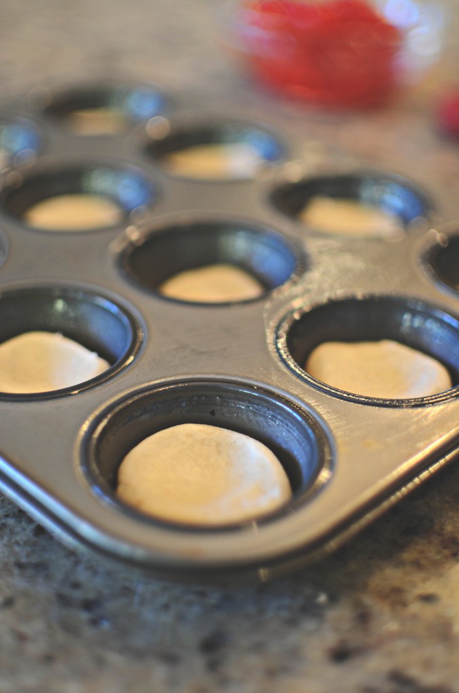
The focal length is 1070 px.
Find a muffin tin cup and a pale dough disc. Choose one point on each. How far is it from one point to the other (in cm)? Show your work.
Muffin tin cup: at (219, 412), depth ≈ 32.6 cm
Pale dough disc: at (202, 476), depth ≈ 31.0 cm
Difference in the image plane ≈ 1.8 cm
Depth difference = 32.6 − 31.0 = 1.6 cm
Total distance = √(difference in the image plane² + depth difference²) = √(1.8² + 1.6²) = 2.4 cm
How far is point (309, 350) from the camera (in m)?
0.370
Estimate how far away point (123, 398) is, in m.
0.313
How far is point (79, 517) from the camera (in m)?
0.272
